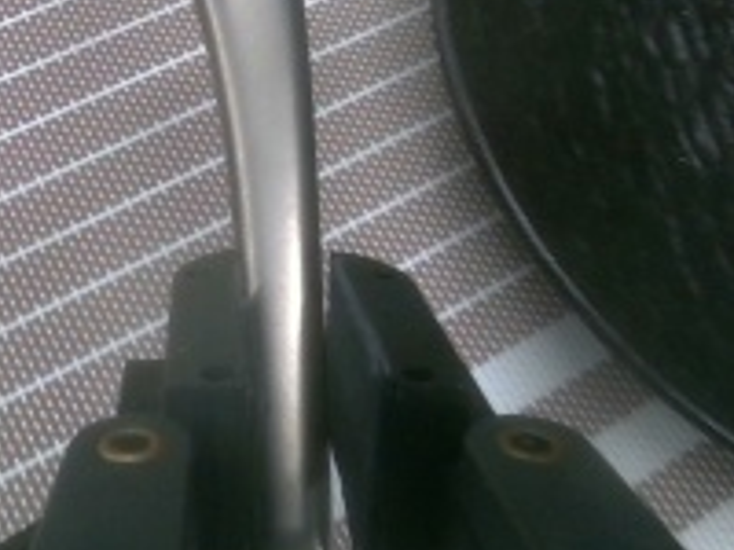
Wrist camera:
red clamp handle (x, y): Not in frame
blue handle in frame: No
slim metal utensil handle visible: Yes
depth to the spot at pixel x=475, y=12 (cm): 16.4
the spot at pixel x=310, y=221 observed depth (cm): 9.9
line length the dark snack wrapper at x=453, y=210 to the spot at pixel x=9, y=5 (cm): Not in this picture
